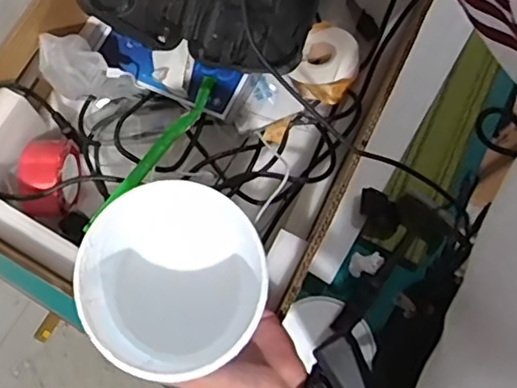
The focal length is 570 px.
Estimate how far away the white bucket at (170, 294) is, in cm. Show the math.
Endpoints: (170, 179), (170, 385)
Real size ≈ 15.3 cm
Size in the image = 385 − 179 = 206 px
Depth = focal length × real size / size in the image = 570 × 15.3 / 206 = 42.3 cm
